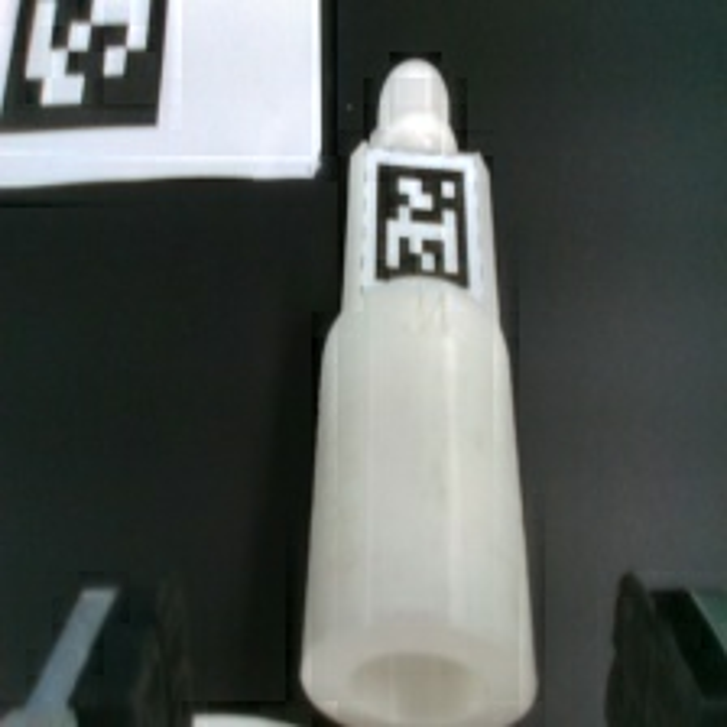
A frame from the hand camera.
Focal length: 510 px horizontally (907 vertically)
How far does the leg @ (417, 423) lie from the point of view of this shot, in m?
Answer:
About 0.094 meters from the camera.
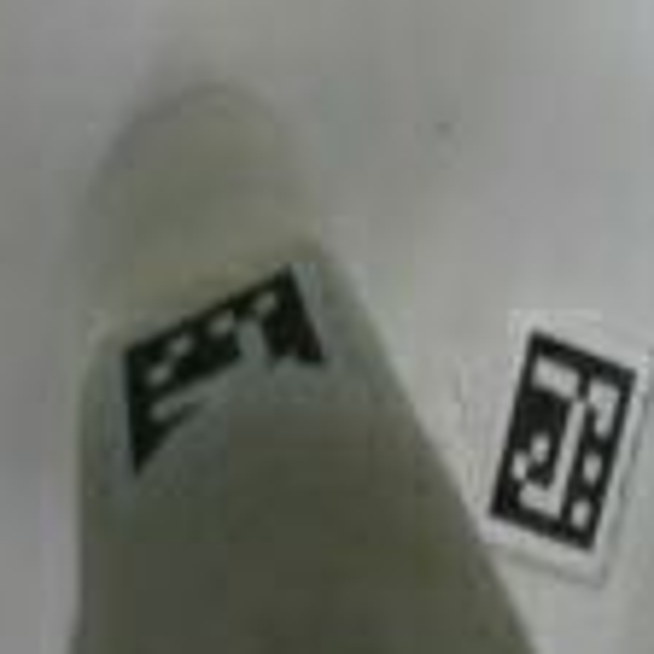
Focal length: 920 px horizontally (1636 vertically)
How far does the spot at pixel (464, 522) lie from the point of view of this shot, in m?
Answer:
About 0.079 meters from the camera.
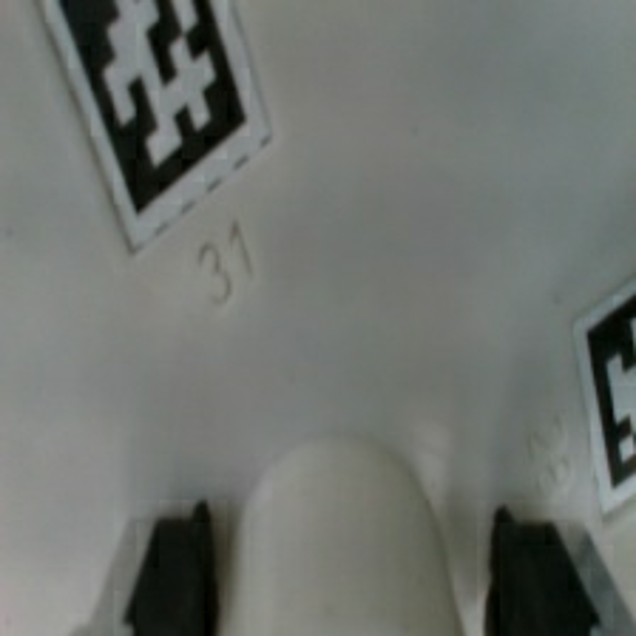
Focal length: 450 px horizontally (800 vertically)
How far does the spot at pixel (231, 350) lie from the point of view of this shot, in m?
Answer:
About 0.078 meters from the camera.
